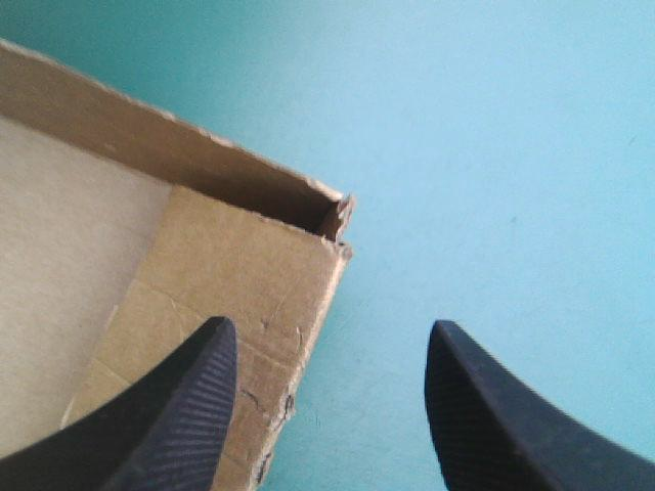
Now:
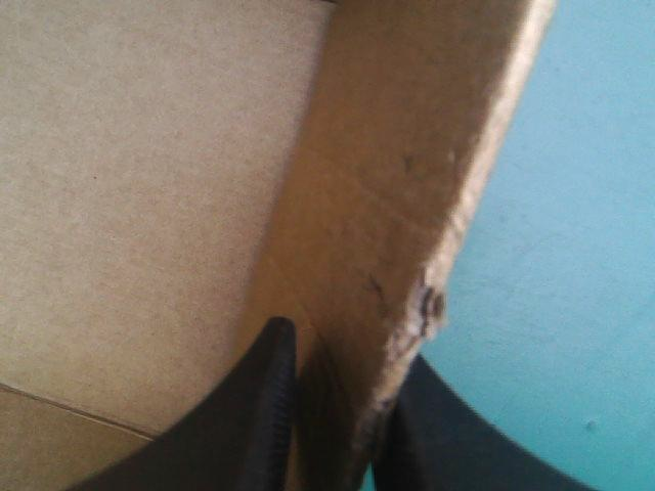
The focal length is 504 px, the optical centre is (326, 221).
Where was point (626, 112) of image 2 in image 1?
[429, 297]
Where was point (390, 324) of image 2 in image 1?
[268, 415]
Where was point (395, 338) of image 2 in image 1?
[273, 422]
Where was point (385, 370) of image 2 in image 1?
[268, 439]
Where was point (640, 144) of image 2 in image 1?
[438, 317]
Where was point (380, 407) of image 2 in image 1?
[264, 458]
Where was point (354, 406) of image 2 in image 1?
[248, 461]
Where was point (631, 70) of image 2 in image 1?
[430, 272]
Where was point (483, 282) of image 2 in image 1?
[345, 406]
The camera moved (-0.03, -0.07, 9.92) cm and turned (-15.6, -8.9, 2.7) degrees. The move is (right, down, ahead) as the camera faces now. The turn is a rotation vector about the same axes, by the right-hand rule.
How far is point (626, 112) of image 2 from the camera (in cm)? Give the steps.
Match in image 1: (429, 297)
Lens distortion: small
With the camera's turn undone = (429, 297) rotated by (15.6, 8.9, -2.7) degrees = (514, 152)
Parallax in x = 514 - 626 = -112 px
Pixels from centre = 514 - 326 = 188 px
Depth = (focal length × move right - pixels from centre × move ahead) / parallax = (504 × (-0.03) - 188 × 9.92) / (-112) = (-15.12 - 1864.96) / (-112) = -1880.08 / (-112) = 16.8 cm
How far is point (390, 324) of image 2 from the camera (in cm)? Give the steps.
Match in image 1: (268, 415)
Lens distortion: small
With the camera's turn undone = (268, 415) rotated by (15.6, 8.9, -2.7) degrees = (354, 269)
Parallax in y = 269 - 324 = -55 px
Pixels from centre = 269 - 221 = 48 px
Depth = (focal length × move down - pixels from centre × move ahead) / parallax = (504 × (-0.07) - 48 × 9.92) / (-55) = (-35.28 - 476.16) / (-55) = -511.44 / (-55) = 9.3 cm
